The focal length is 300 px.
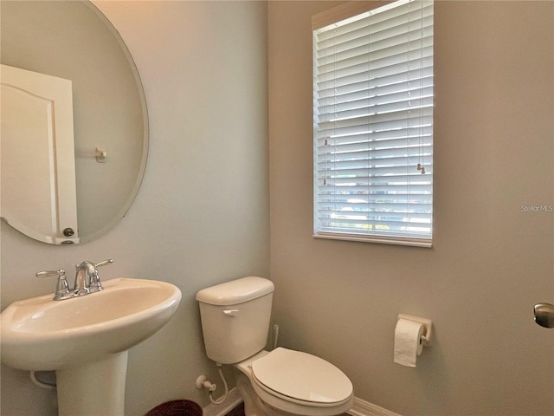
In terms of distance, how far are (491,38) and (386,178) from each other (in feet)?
2.29

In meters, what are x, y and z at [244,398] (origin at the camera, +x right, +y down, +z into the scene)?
(-0.17, 1.01, 1.61)

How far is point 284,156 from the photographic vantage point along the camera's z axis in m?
1.90

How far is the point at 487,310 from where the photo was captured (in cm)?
129

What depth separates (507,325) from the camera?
125 centimetres

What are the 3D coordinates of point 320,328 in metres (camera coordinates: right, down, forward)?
(0.26, 0.71, 1.79)

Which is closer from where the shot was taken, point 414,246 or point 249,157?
point 414,246

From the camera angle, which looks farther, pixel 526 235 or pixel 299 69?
pixel 299 69

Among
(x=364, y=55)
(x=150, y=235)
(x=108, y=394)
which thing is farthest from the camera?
(x=364, y=55)

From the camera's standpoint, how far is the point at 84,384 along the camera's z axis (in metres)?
0.99

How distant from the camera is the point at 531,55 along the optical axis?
3.84 ft

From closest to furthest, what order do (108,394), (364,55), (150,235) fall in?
(108,394) < (150,235) < (364,55)

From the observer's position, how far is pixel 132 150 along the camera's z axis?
128 cm

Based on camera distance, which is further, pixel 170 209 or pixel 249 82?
pixel 249 82

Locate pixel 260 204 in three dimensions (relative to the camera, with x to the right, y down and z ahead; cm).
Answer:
(-10, -2, 192)

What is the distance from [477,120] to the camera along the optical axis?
128cm

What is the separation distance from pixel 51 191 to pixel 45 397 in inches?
28.2

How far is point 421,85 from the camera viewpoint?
1.42 metres

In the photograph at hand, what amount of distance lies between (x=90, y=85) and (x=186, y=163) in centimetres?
49

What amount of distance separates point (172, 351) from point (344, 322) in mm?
910

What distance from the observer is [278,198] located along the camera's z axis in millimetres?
1947

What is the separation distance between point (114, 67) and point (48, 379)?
3.87 feet

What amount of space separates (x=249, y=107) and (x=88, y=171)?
3.20ft
